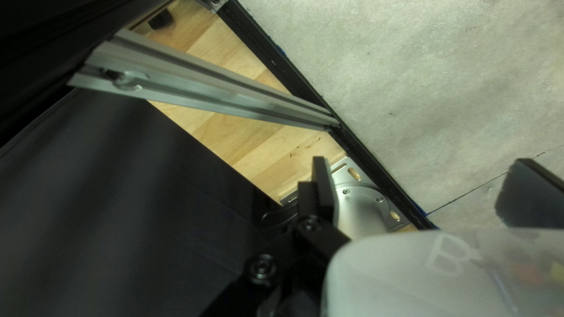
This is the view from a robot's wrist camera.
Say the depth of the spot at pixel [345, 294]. 6.9 cm
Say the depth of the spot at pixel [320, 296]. 10.7 cm
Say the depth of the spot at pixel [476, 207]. 50.6 cm
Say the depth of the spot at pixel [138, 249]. 41.8 cm
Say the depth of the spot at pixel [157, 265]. 43.1 cm
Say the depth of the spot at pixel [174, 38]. 33.2 cm
